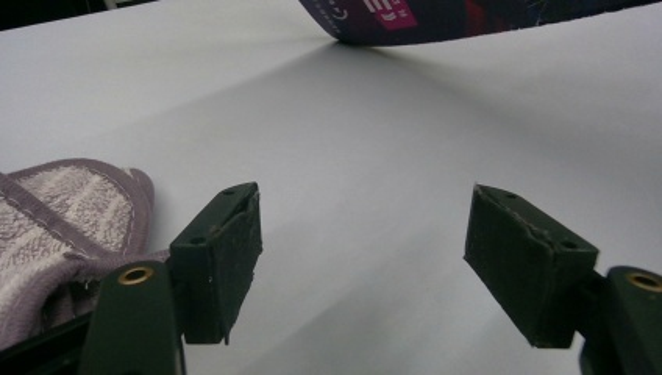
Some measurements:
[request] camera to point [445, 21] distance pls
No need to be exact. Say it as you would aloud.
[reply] two hundred ten millimetres
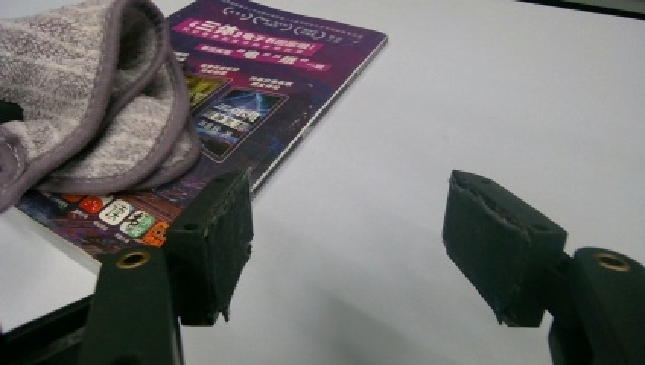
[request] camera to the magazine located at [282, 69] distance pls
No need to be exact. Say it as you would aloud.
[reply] two hundred thirty-four millimetres
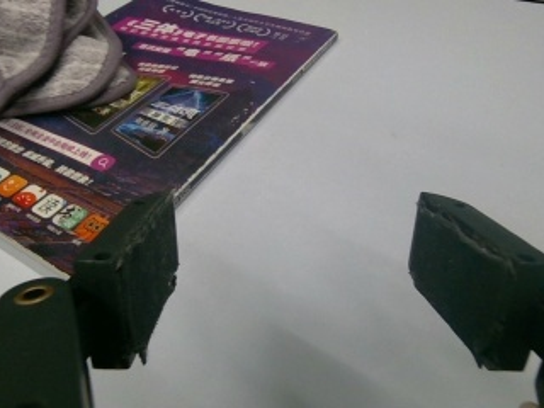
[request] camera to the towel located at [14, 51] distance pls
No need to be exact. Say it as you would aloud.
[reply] two hundred four millimetres
